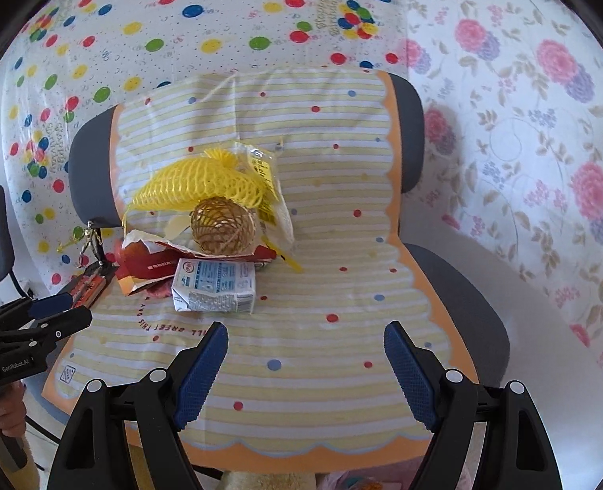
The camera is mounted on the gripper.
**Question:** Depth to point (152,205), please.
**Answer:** It's 10.6 inches away.

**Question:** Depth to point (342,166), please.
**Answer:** It's 16.7 inches away.

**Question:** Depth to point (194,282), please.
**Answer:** It's 11.0 inches away.

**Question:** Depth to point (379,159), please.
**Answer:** It's 16.5 inches away.

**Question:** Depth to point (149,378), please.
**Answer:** It's 2.5 inches away.

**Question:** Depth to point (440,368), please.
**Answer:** It's 2.8 inches away.

